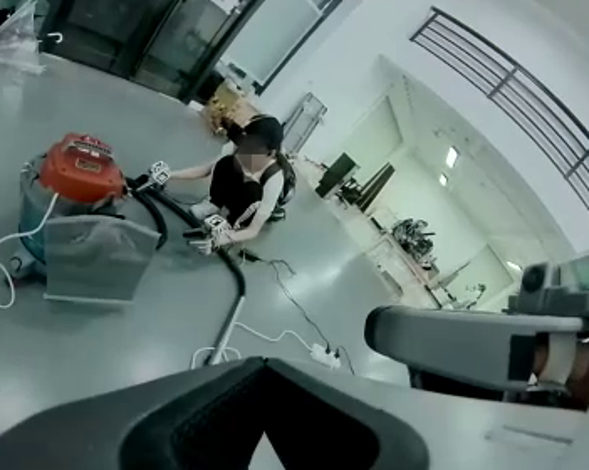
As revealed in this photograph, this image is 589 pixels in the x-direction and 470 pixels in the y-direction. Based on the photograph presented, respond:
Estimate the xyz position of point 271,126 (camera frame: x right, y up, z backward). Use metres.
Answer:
(-0.097, 0.481, -1.064)

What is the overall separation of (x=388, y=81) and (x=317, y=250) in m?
3.923

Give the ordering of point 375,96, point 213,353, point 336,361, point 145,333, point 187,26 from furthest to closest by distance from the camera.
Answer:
1. point 375,96
2. point 187,26
3. point 336,361
4. point 213,353
5. point 145,333

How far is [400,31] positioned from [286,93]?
232.3 cm

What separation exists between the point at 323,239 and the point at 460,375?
2.883 meters

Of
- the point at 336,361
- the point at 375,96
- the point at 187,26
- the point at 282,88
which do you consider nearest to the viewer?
the point at 336,361

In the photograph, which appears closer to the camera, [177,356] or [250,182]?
[177,356]

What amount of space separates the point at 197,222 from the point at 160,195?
0.262m

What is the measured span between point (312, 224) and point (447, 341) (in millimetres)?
2989

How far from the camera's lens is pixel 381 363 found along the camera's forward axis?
1793mm

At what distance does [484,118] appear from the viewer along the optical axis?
10.127 ft

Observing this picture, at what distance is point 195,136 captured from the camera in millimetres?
2263

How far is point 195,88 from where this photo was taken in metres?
2.561

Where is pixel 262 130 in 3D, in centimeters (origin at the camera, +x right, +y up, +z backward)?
(-13.3, 46.1, -105.0)

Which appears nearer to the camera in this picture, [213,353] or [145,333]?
[145,333]

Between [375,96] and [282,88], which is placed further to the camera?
[375,96]

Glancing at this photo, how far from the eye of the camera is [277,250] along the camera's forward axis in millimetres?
1932

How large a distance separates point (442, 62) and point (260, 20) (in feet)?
9.160

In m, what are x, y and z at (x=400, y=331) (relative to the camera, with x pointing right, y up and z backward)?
(0.045, -0.041, -0.101)

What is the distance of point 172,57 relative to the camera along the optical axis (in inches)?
84.89

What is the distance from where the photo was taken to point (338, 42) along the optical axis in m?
3.008

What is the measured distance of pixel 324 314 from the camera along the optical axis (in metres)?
1.761

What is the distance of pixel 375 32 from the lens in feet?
10.473
